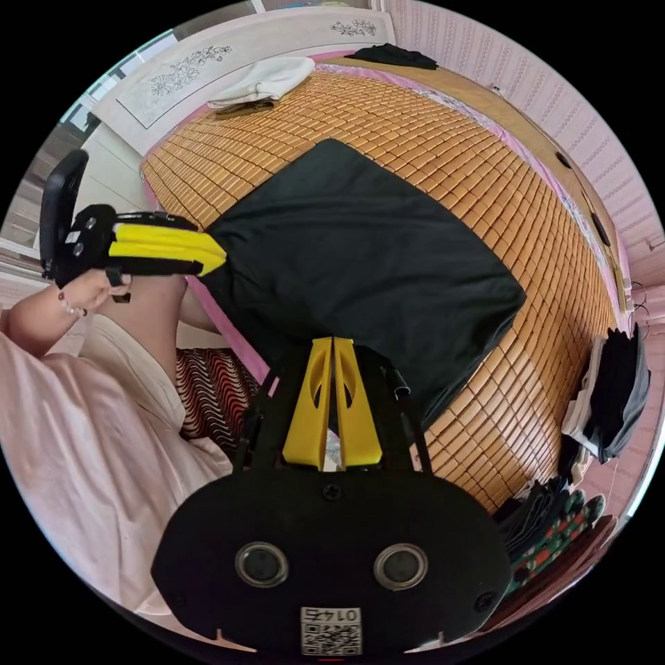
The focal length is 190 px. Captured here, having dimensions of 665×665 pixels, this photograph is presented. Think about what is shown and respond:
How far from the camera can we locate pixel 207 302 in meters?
0.264

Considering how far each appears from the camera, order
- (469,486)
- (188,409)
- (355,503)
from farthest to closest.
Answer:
(188,409), (469,486), (355,503)

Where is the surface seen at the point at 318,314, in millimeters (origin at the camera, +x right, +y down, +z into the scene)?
(-17, -28, 218)

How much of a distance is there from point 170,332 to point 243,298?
0.179 m

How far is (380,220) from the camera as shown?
0.214 m

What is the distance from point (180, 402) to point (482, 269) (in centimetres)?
47.9

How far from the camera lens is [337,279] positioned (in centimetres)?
21.8

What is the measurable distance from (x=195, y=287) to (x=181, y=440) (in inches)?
9.55

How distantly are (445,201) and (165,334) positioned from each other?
0.496 metres

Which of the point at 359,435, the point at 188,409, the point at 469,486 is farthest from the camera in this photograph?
the point at 188,409

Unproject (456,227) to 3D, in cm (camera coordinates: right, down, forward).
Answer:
(16.2, -14.7, 20.1)

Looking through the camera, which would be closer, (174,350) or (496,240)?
(496,240)

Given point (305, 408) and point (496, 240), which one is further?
point (496, 240)

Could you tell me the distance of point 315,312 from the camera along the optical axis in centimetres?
21.9

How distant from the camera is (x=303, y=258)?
0.222m

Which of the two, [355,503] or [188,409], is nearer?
[355,503]

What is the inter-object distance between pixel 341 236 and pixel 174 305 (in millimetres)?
327

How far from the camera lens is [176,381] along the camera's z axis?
25.8cm

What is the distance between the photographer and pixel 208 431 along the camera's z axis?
0.878 feet

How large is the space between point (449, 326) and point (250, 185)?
36.6 centimetres

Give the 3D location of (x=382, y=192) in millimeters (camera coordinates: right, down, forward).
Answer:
(66, -200, 216)

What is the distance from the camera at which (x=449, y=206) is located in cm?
22.1

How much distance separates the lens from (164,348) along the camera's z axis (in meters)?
0.243
